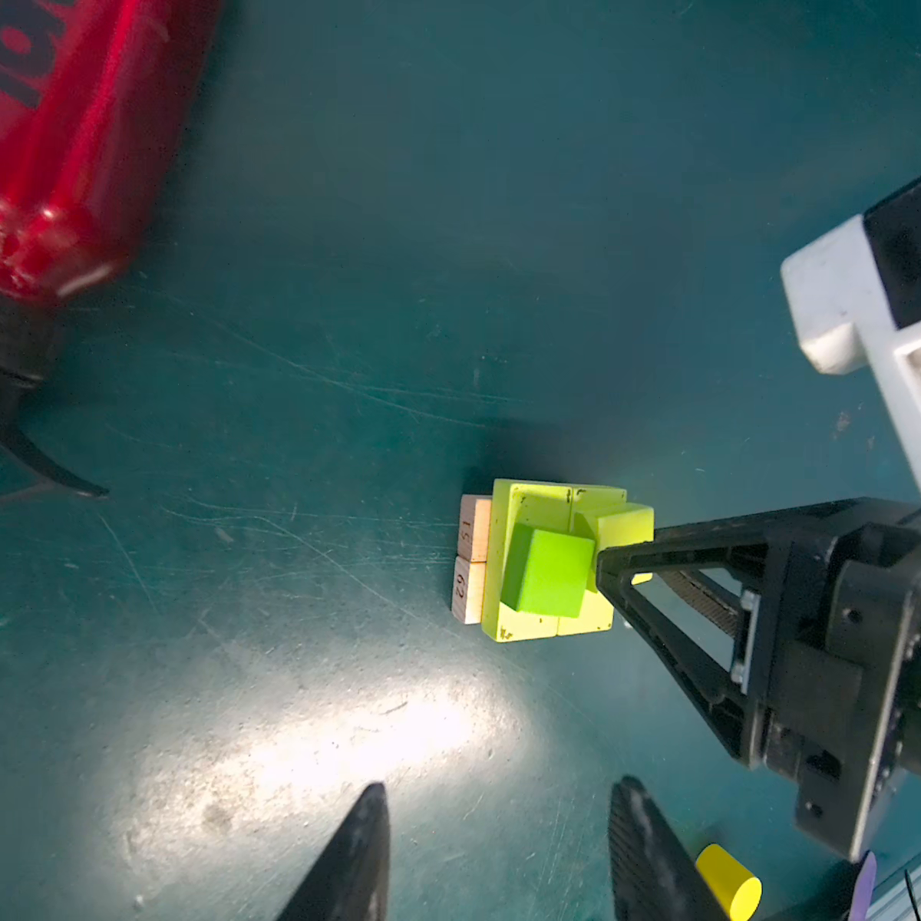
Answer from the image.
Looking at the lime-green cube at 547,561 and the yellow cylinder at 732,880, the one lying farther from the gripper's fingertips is the yellow cylinder.
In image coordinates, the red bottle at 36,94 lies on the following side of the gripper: left.
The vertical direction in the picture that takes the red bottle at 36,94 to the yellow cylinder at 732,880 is down.
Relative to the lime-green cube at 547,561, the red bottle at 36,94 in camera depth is closer.
